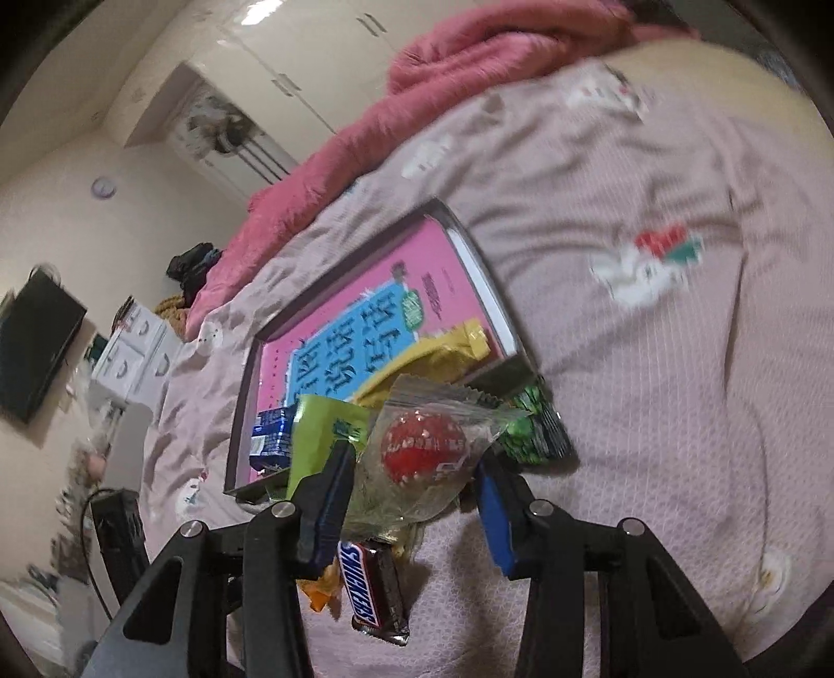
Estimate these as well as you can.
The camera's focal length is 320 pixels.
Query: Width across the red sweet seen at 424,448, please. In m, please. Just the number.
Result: 0.027
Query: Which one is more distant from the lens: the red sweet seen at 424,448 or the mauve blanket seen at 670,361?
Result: mauve blanket
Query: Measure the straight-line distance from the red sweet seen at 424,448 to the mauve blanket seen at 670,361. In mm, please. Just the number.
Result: 131
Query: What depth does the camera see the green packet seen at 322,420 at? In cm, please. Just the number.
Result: 16.9
